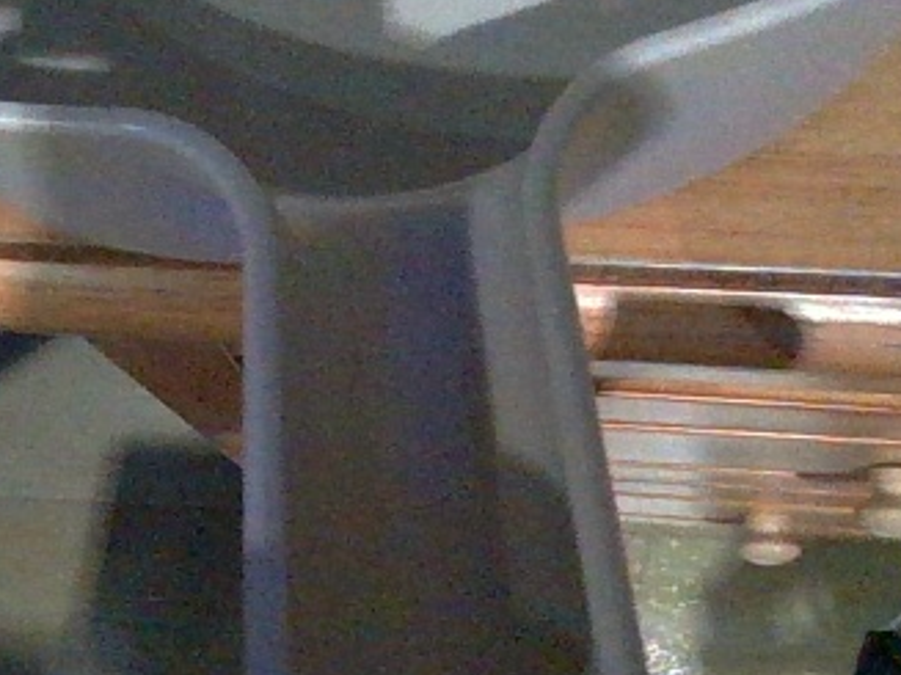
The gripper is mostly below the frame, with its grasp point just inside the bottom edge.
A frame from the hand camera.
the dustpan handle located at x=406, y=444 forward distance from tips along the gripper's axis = 8 millimeters
